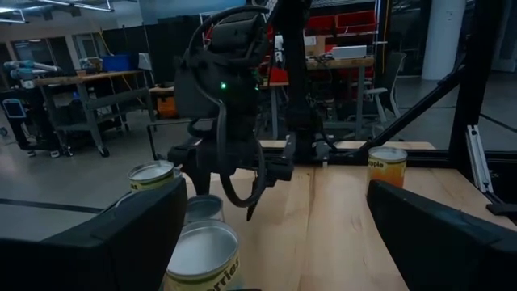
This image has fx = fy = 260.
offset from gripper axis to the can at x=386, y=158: 21.7 centimetres right / 12.3 centimetres down.
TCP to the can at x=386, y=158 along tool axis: 34.2 centimetres.
